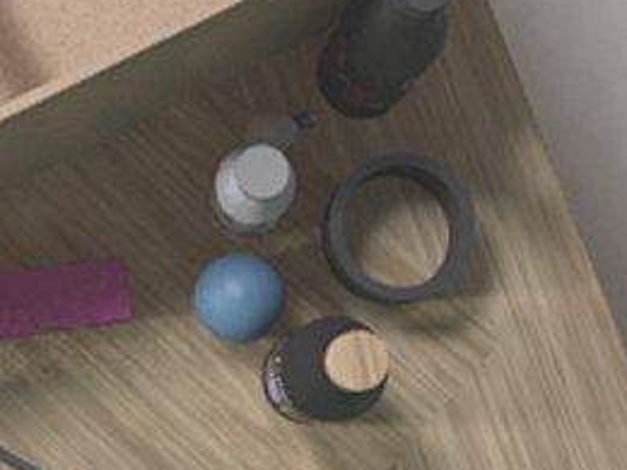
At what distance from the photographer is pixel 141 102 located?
106.7 cm

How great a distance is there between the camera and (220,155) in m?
1.141

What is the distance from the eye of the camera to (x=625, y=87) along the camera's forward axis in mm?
1806

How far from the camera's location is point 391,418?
1134 millimetres

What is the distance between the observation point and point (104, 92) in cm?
98.0

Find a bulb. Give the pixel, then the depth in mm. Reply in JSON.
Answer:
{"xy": [278, 128], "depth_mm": 1119}

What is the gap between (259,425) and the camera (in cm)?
112.3

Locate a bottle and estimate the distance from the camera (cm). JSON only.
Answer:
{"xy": [387, 39], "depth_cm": 98.9}

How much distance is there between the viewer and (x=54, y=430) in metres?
1.108
